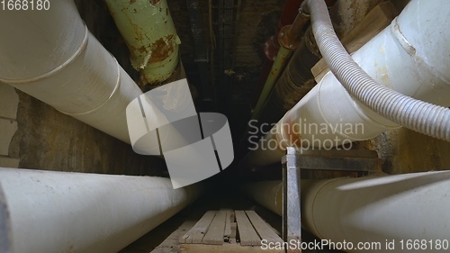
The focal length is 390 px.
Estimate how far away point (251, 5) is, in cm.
348.8
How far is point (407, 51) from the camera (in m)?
1.559
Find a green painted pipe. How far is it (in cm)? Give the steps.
Location: (272, 79)
Opposite edges: (253, 119), (286, 49)
Span in pixels = √((286 − 253)² + (119 − 49)²) = 77 px
True span ≈ 67.8 cm
Depth = focal length × true span / span in pixels = 390 × 67.8 / 77 = 343.4 cm
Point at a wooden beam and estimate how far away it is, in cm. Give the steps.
Location: (263, 228)
Opposite edges: (246, 211), (280, 243)
Span in pixels = √((280 − 246)² + (243 − 211)²) = 47 px
True span ≈ 31.0 cm
Depth = focal length × true span / span in pixels = 390 × 31.0 / 47 = 257.2 cm
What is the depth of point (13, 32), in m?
1.548
